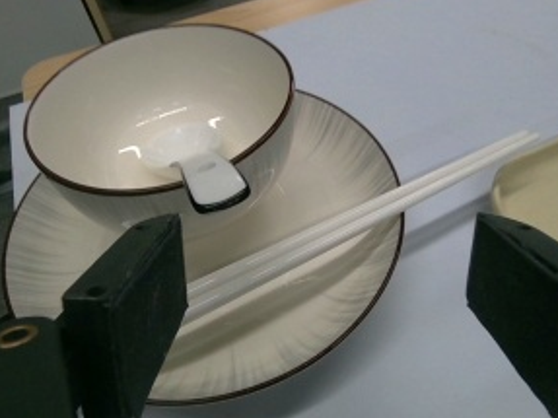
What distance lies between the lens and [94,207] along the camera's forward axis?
0.515 feet

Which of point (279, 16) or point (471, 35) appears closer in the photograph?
point (471, 35)

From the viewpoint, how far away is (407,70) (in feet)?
0.976

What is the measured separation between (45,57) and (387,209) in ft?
4.347

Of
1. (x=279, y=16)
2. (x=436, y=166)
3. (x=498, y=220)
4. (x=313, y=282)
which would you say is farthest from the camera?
(x=279, y=16)

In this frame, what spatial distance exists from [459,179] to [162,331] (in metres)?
0.167

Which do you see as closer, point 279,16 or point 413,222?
point 413,222

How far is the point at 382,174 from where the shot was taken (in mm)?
204

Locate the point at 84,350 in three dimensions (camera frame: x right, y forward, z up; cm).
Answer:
(-3.1, 6.7, -2.3)

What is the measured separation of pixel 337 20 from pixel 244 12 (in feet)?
0.331

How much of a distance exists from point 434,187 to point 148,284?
152 millimetres

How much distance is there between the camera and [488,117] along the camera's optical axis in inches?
10.27

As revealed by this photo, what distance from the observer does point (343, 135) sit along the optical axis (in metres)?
0.227

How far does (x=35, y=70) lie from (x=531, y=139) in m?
0.396

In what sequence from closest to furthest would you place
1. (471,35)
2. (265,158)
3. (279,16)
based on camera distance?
(265,158) < (471,35) < (279,16)

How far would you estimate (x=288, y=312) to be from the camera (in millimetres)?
184

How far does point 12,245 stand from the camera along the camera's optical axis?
0.192 metres

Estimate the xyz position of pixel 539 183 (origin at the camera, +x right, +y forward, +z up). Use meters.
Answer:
(0.139, 0.223, 0.014)

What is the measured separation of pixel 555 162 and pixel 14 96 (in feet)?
4.622

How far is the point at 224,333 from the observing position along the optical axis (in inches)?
7.11

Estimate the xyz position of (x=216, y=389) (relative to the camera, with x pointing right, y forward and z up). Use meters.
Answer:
(-0.022, 0.148, -0.064)

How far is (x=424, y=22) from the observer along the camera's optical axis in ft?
1.100

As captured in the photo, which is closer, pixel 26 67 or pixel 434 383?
pixel 434 383
